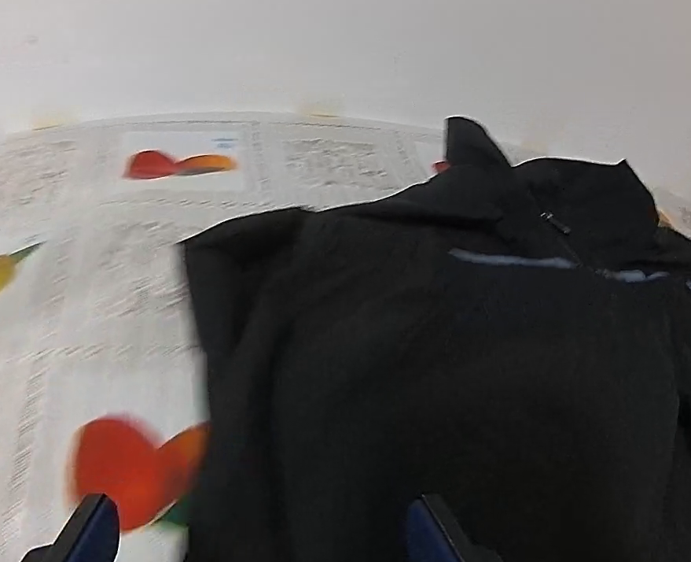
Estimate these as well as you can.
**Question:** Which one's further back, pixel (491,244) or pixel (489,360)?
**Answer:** pixel (491,244)

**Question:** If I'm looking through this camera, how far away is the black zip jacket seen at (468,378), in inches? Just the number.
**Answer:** 7.7

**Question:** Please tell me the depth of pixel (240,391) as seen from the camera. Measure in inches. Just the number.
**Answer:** 7.1

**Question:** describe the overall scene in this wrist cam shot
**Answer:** A dark garment with a collar and a zipper is laid out on a white covering printed with red, orange and yellow fruit-like shapes. A plain pale wall or surface is behind it. Two dark gripper tips show at the bottom edge, and the image is somewhat blurry.

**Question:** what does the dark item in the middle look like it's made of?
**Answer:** It looks like soft woven or knit fabric.

